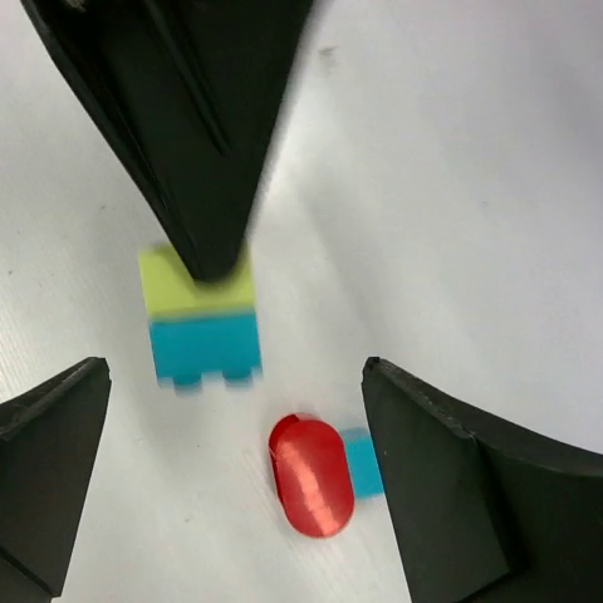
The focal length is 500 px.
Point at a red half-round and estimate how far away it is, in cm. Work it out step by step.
Location: (308, 455)
Edge pixels: (298, 415), (325, 535)
Size in the image = √((325 - 298)² + (535 - 415)²) = 123 px
Real size ≈ 6.4 cm
Distance from the camera = focal length × real size / size in the image = 500 × 6.4 / 123 = 26.0 cm
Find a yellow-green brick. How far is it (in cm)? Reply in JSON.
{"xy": [171, 292], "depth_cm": 14.0}
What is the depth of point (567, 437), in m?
0.30
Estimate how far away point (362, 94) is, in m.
0.32
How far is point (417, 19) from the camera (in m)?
0.33
